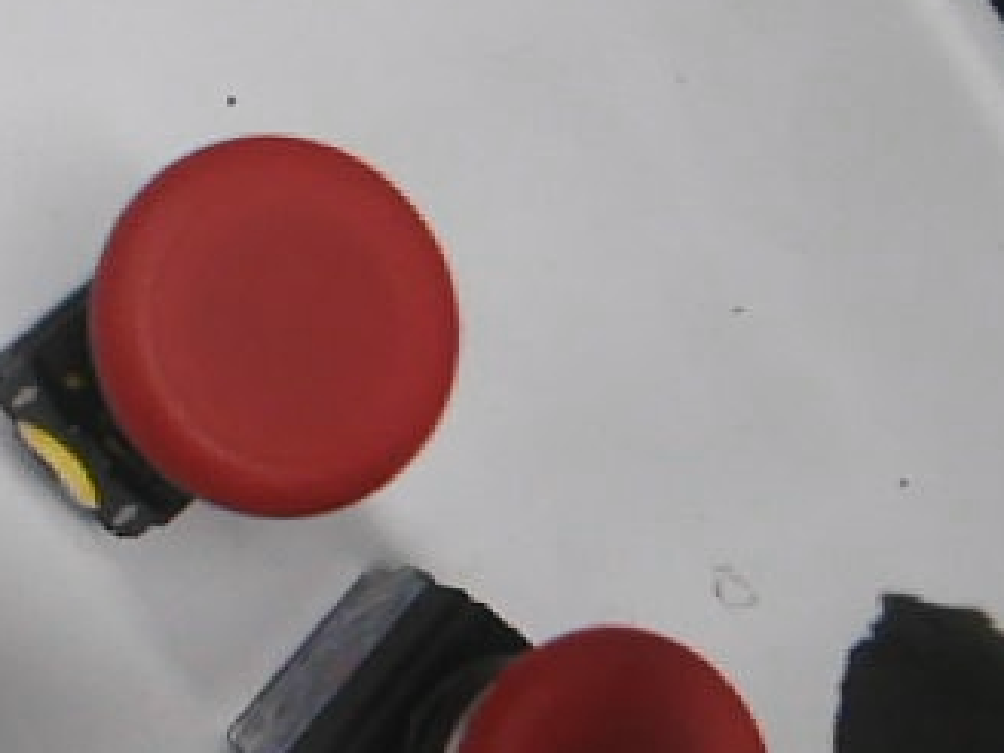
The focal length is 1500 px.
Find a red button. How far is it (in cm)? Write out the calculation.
Location: (270, 301)
Opposite edges: (273, 139), (273, 515)
Size in pixels = 515 − 139 = 376 px
Physical size ≈ 3.8 cm
Depth = focal length × physical size / size in pixels = 1500 × 3.8 / 376 = 15.2 cm
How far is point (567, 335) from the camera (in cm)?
24.6
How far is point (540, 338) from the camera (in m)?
0.244
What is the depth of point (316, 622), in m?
0.227
